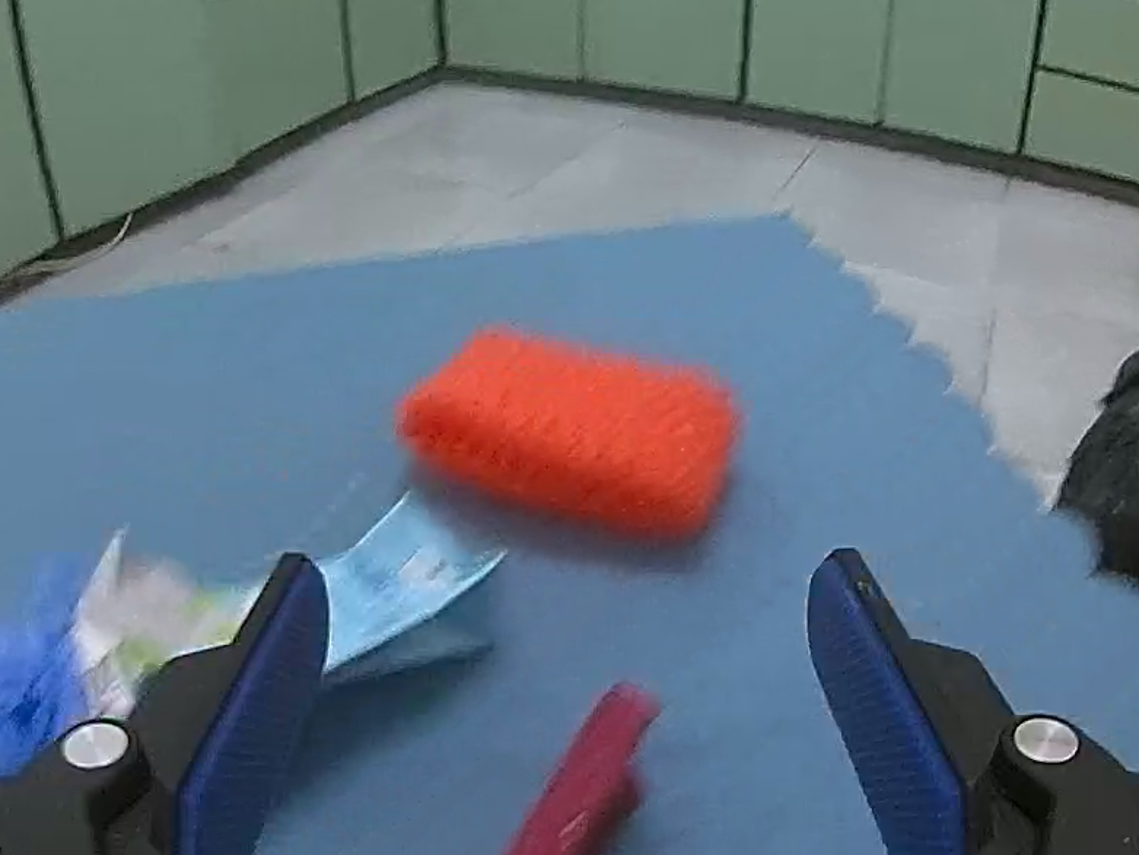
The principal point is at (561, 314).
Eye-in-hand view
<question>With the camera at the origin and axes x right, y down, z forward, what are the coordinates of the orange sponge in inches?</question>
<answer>(-0.2, 1.2, 11.3)</answer>
